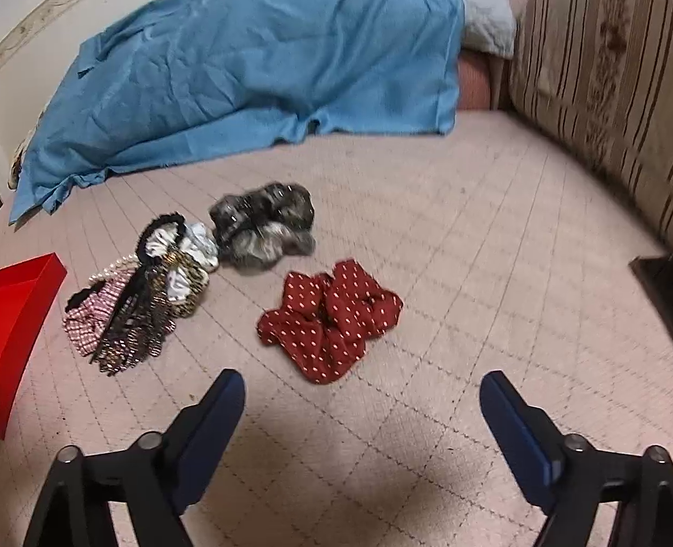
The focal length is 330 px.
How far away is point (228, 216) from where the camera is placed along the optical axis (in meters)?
0.283

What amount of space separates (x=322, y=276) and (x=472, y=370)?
0.125 metres

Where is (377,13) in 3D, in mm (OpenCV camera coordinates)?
(56, -424, 407)

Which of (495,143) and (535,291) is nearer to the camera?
(535,291)

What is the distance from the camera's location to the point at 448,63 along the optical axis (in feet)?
1.427

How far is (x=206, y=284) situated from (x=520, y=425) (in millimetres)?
267

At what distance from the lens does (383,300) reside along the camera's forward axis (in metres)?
0.221

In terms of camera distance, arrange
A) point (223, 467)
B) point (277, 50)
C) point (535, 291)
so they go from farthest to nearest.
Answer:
1. point (277, 50)
2. point (535, 291)
3. point (223, 467)

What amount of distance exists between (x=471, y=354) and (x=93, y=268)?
1.344 feet

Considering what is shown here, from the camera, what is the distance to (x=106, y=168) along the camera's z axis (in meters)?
0.512

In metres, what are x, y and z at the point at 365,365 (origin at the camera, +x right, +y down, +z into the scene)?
(0.018, 0.061, 0.211)

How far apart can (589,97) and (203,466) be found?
0.564 metres

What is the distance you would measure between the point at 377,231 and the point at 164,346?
0.708ft

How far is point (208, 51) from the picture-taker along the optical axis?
42.0 cm

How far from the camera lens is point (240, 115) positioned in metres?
0.498

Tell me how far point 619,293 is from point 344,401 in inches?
10.32

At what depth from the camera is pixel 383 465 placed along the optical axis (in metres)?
0.161

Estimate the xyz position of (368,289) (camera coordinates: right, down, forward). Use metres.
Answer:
(0.022, 0.011, 0.224)

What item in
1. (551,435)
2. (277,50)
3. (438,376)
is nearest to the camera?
(551,435)

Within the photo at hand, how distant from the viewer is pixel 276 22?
0.402 m

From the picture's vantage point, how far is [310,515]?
5.67 inches

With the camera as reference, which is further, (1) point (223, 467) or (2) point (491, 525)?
(1) point (223, 467)

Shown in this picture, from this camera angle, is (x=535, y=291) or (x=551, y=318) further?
(x=535, y=291)
